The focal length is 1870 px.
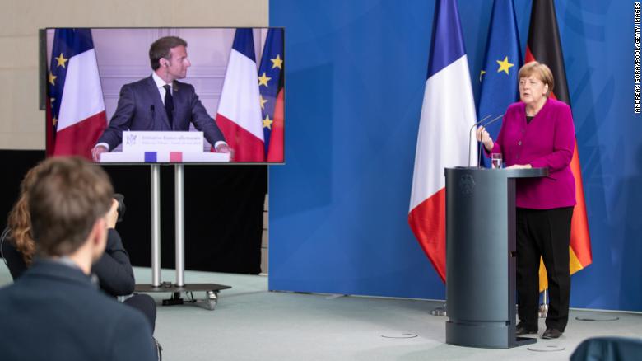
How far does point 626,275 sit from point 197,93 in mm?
2921

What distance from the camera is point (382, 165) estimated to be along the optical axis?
41.0ft

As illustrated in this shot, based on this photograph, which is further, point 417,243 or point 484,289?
point 417,243

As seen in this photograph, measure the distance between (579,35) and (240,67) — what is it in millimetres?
2168

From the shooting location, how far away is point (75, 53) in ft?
39.3

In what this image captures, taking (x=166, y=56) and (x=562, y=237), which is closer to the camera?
(x=562, y=237)

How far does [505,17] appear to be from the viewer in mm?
11305

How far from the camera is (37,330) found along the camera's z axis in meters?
2.70

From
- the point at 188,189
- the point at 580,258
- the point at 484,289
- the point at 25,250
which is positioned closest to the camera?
the point at 25,250

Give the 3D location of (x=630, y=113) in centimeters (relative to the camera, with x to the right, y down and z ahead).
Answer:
(183, -40, 1111)

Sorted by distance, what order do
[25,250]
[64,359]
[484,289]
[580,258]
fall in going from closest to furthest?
[64,359], [25,250], [484,289], [580,258]

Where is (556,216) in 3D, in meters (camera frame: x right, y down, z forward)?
(1.18, 0.18, 9.35)

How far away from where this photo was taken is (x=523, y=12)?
38.0ft

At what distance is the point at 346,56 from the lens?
499 inches

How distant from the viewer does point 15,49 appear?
16969mm

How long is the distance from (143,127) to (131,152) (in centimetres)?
18

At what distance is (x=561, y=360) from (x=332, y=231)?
455 cm

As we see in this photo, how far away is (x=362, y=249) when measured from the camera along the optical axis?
1272 centimetres

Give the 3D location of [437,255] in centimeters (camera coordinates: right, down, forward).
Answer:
(72, 46, 1154)

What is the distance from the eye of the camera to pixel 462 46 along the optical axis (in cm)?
1141

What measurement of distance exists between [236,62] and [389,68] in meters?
1.10

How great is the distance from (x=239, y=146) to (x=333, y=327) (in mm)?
1916

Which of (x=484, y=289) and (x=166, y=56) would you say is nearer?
(x=484, y=289)
